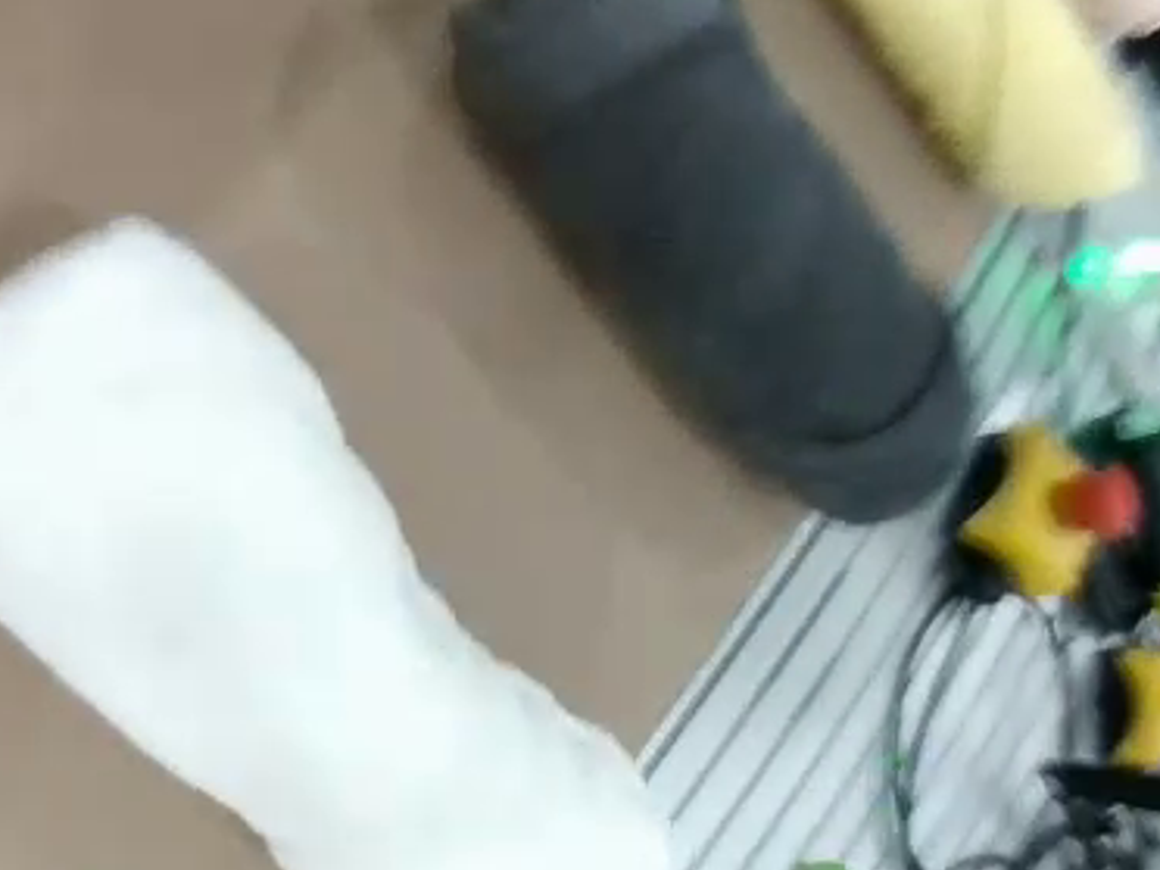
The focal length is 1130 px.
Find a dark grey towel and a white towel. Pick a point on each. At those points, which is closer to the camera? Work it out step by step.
Dark grey towel: at (718, 210), depth ≈ 28.5 cm
White towel: at (266, 609), depth ≈ 22.6 cm
Depths: 22.6 < 28.5
Closer: white towel
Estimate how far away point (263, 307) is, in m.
0.296
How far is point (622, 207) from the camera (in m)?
0.293
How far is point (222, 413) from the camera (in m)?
0.223
